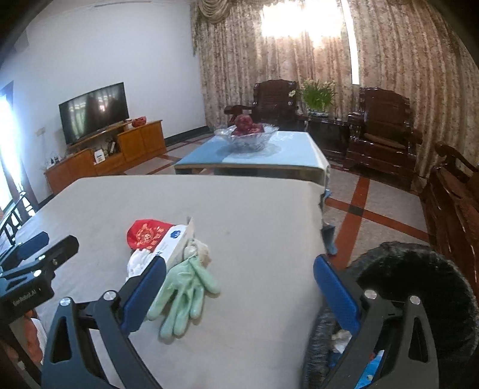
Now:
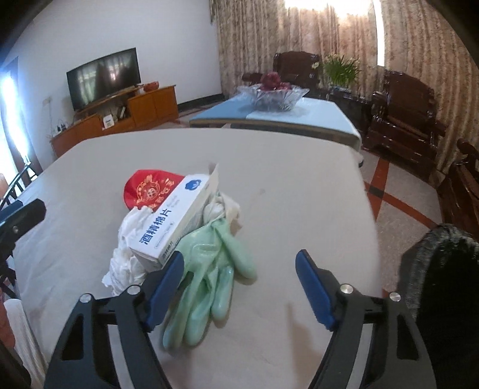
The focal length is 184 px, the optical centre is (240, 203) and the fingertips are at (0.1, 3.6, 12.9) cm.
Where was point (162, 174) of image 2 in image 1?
[154, 223]
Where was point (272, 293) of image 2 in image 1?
[231, 302]
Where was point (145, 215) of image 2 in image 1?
[145, 255]
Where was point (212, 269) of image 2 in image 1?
[189, 287]
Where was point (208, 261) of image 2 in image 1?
[187, 283]
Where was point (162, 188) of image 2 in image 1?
[155, 234]
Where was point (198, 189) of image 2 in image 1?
[178, 237]
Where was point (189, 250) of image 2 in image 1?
[174, 276]
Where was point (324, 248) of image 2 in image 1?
[273, 273]
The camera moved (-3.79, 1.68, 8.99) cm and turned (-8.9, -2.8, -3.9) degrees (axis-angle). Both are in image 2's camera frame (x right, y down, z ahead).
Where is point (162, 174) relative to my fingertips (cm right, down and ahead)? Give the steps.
Same point in image 1: (154, 223)
Lens distortion: too large to triangulate
Estimated depth ≈ 25.1 cm
Right of the camera ≈ -11.4 cm
Down from the camera ≈ -4.3 cm
Offset = (right, down, depth) − fingertips = (-11.4, -4.3, 25.1) − (0.1, 3.6, 12.9) = (-11.5, -7.9, 12.2) cm
Would the fingertips close on that exact spot? no
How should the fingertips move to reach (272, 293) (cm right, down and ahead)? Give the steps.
Same point in image 1: (231, 302)
Lens distortion: too large to triangulate
Estimated depth ≈ 14.6 cm
Right of the camera ≈ 2.8 cm
Down from the camera ≈ 7.9 cm
Offset = (right, down, depth) − fingertips = (2.8, 7.9, 14.6) − (0.1, 3.6, 12.9) = (2.7, 4.3, 1.7) cm
Would the fingertips close on that exact spot? no
